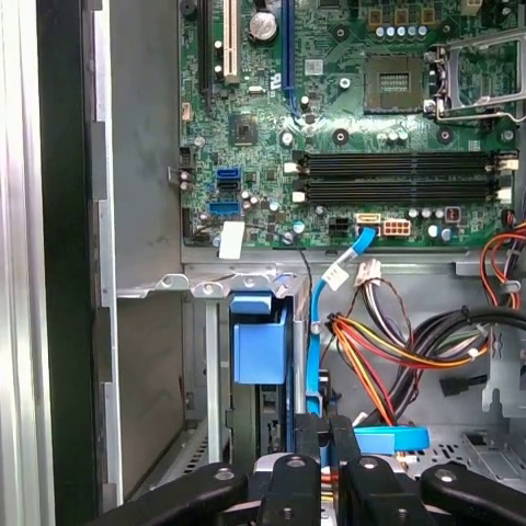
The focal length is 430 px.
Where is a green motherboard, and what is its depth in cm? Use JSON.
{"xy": [311, 143], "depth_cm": 32.0}
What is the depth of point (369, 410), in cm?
34.3
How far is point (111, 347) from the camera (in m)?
0.182
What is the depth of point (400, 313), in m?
0.332
